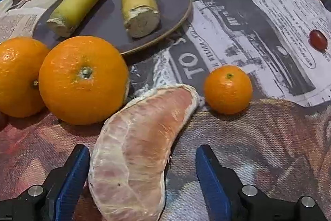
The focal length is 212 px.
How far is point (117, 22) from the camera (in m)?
0.22
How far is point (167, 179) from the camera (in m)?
0.12
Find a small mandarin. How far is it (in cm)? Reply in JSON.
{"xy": [228, 89], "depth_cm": 12.5}
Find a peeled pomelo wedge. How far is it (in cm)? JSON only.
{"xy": [138, 155], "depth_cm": 11.3}
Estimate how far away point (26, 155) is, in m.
0.14
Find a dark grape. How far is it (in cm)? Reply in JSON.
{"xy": [318, 40], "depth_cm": 17.0}
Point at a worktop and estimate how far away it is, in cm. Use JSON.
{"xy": [268, 145], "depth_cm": 11.8}
